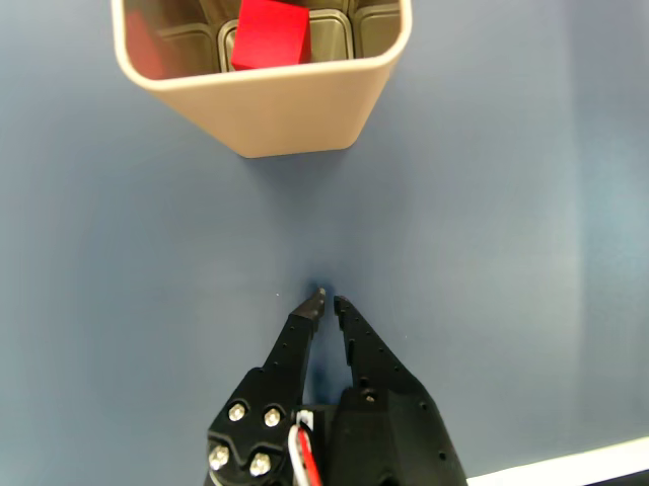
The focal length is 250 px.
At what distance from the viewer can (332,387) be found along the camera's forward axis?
0.159m

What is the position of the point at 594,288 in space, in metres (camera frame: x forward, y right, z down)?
(0.150, 0.170, 0.028)

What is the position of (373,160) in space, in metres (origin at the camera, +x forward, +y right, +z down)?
(0.149, 0.034, -0.049)

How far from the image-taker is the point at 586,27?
13.8 centimetres

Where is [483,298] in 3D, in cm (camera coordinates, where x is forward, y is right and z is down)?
(15.2, 10.1, 3.4)

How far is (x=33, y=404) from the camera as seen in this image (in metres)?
0.159

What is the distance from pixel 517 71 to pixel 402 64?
0.219 ft

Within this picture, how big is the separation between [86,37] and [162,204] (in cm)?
11.0

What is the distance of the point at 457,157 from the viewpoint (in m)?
0.147

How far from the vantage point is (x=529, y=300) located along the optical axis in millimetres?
151

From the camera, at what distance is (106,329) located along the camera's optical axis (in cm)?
15.6

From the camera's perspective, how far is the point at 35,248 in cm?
15.3

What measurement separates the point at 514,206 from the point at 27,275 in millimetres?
303

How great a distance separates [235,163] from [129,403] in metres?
0.167

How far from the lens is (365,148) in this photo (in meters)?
0.148

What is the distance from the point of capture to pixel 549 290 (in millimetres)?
151

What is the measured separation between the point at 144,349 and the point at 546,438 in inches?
10.27

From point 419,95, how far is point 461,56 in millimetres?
33
